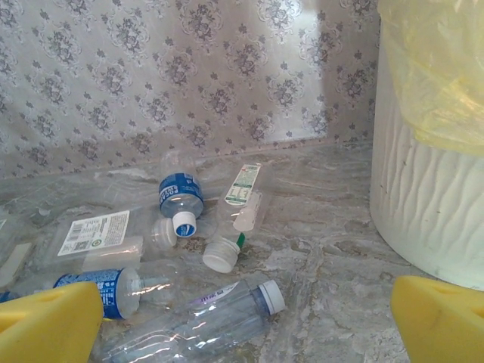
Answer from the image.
Prompt: How far away does the cream-yellow bin located at (427, 188) sit from the point where this was shot?
Options: 69.3 cm | 16.1 cm | 26.2 cm | 42.6 cm
Response: 26.2 cm

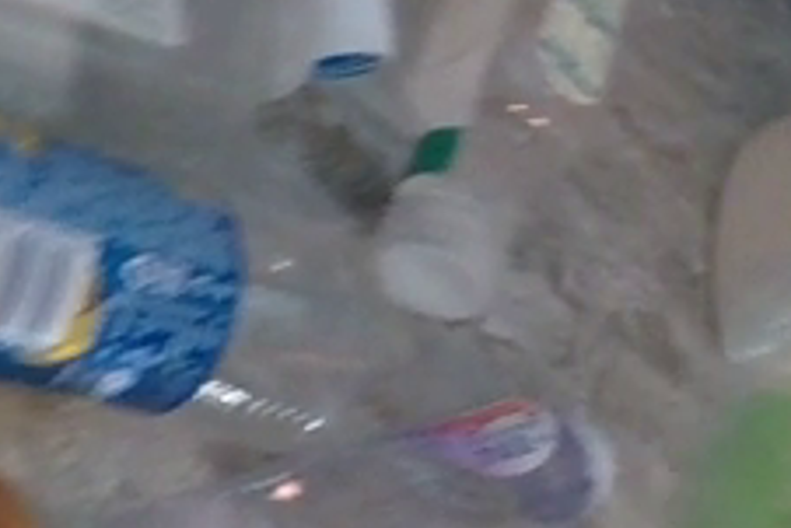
Prompt: How far away does the white cap located at (435, 253) sit from the point where this was shot?
Options: 16.6 cm | 64.1 cm | 26.1 cm | 40.9 cm
Response: 40.9 cm

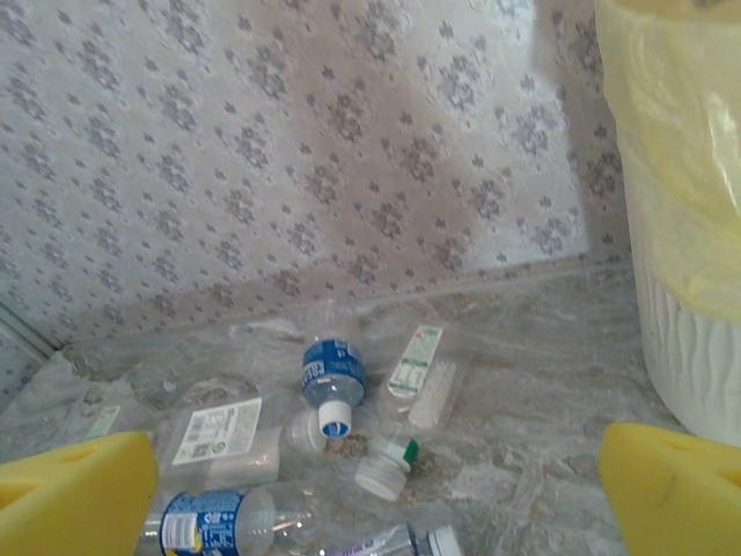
Prompt: How far away does the bottle located at (332, 381) sit from the point where this was shot?
Options: 19.8 cm | 95.9 cm | 43.6 cm
Response: 43.6 cm

